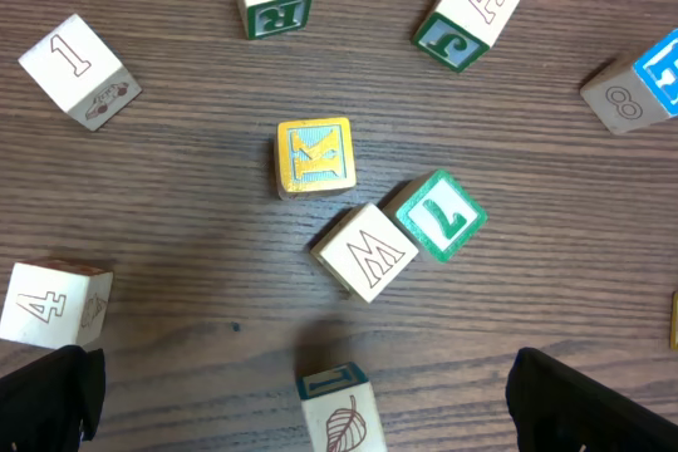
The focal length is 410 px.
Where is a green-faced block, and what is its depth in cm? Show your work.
Location: (435, 212)
Edge pixels: (412, 238), (461, 188)
Span in pixels = √((461 − 412)² + (238 − 188)²) = 70 px
Actual span ≈ 3.0 cm
Depth = focal length × actual span ÷ span in pixels = 410 × 3.0 ÷ 70 = 17.6 cm
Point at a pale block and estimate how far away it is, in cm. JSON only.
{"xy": [58, 293], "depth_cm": 15.8}
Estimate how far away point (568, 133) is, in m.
0.207
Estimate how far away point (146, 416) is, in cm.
18.8
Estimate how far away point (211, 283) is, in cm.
19.2
